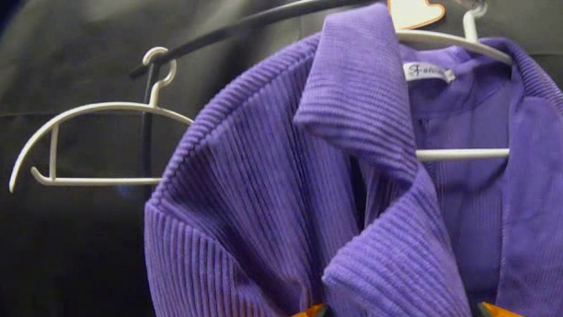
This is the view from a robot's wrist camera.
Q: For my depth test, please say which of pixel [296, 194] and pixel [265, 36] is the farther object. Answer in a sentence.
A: Between pixel [296, 194] and pixel [265, 36], the more distant from the lens is pixel [265, 36].
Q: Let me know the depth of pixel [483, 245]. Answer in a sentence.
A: The estimated depth of pixel [483, 245] from the camera is 175 millimeters.
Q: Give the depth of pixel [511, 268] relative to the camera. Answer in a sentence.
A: The z-distance from the camera to pixel [511, 268] is 148 millimeters.
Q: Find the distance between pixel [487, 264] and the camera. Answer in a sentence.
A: In this image, the depth of pixel [487, 264] is roughly 171 millimeters.
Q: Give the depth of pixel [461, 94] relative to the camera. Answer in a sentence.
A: Pixel [461, 94] appears at a camera distance of 189 millimeters.
